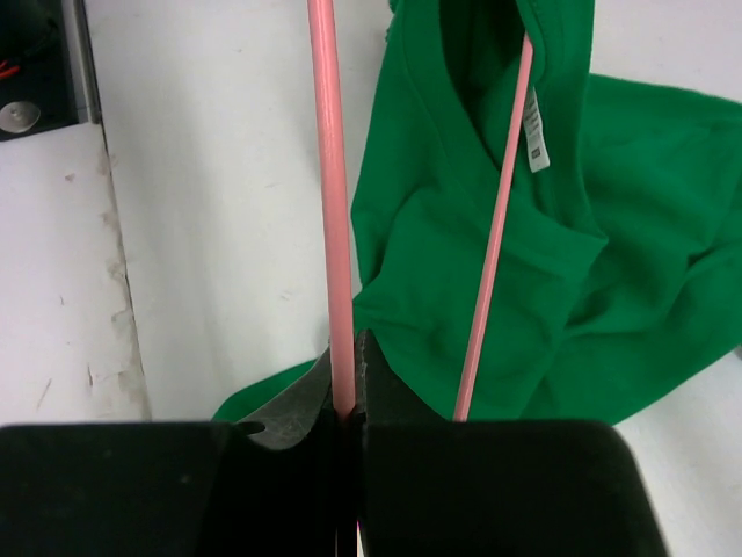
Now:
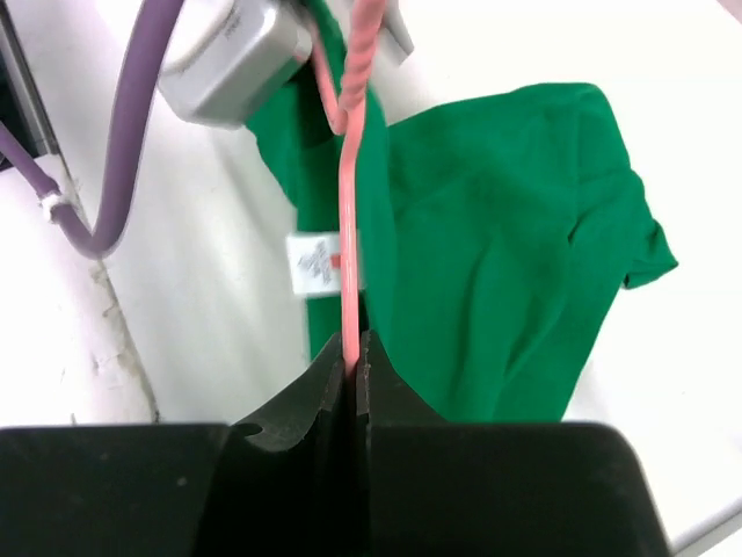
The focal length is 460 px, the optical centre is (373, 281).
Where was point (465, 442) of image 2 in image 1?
on the gripper
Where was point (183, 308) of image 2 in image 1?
[210, 324]
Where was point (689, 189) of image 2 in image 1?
out of view
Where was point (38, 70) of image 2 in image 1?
[98, 34]
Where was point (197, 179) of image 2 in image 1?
[252, 172]
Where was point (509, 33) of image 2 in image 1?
[637, 53]
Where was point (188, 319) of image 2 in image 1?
[213, 340]
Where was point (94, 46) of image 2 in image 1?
[162, 17]
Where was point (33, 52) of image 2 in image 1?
[96, 16]
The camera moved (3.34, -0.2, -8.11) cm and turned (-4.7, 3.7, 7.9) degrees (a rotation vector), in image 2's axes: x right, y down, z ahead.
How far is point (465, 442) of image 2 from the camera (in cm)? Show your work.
Match in image 1: it moves with the camera, so can't triangulate
Depth by eye ≈ 3.3 cm
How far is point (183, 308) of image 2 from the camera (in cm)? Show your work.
Match in image 1: (210, 324)
Lens distortion: small
Corrected for the turn = (210, 324) rotated by (4.7, -3.7, -7.9) degrees = (182, 311)
Disparity in y = 311 - 308 = 3 px, too small to triangulate
Depth by eye ≈ 36.8 cm
